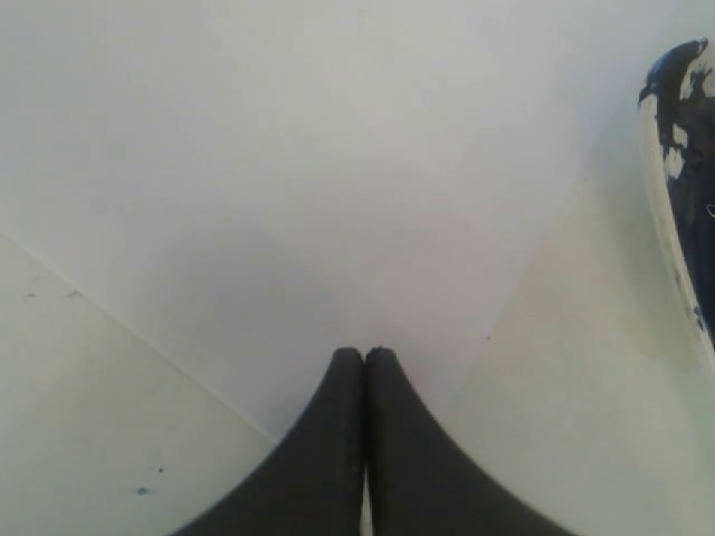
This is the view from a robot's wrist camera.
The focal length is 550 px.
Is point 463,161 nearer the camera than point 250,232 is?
no
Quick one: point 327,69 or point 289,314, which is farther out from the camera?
point 327,69
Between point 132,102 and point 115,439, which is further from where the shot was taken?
point 132,102
